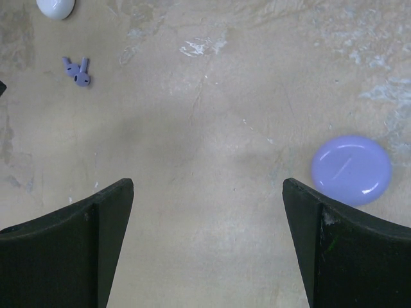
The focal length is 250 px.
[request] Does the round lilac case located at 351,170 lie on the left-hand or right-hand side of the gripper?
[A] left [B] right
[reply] B
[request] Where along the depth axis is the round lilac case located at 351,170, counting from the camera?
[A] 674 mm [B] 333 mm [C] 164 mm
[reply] C
